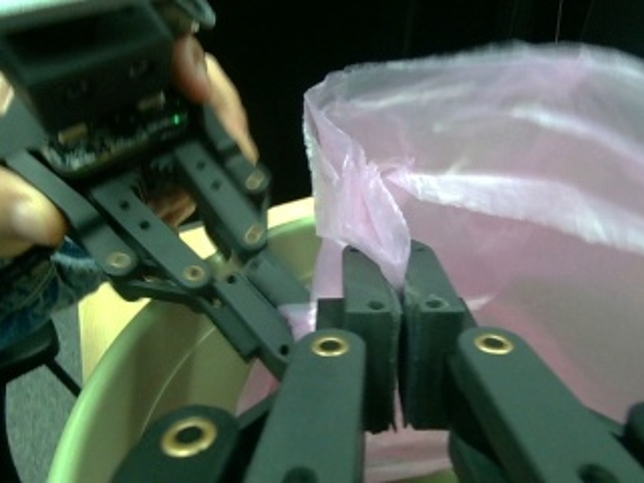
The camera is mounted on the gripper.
Operator: Which is at less depth: the surface at x=37, y=363 or the surface at x=85, y=133?
Robot: surface at x=85, y=133
Operator: Guess how far the surface at x=419, y=33 is from the lens. Give it in cm. A rough figure will do. Leave out the unit.
Robot: 142
Operator: Which is closer to the camera if you compare the surface at x=302, y=21 and the surface at x=93, y=379?
Robot: surface at x=93, y=379
Operator: What's the z-distance of the surface at x=49, y=103 from the camera, in cm? A rough figure will do. Leave out the unit.
Robot: 14
Operator: If I'm looking through this camera, how far away is the surface at x=93, y=204, in cm? A rough figure will do. Leave out the unit.
Robot: 15
Operator: Checking: how far is the surface at x=49, y=103 from the surface at x=93, y=204, in cm? A rough figure will do. Leave out the unit.
Robot: 3
